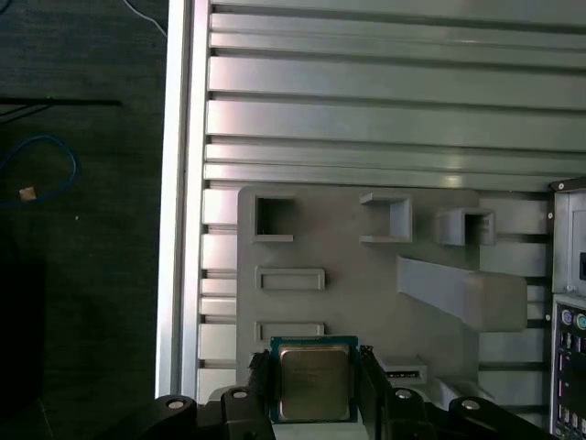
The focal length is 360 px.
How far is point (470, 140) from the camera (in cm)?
33.4
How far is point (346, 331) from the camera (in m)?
0.319
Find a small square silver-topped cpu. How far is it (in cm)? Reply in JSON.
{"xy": [316, 371], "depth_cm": 14.8}
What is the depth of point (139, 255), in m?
1.143
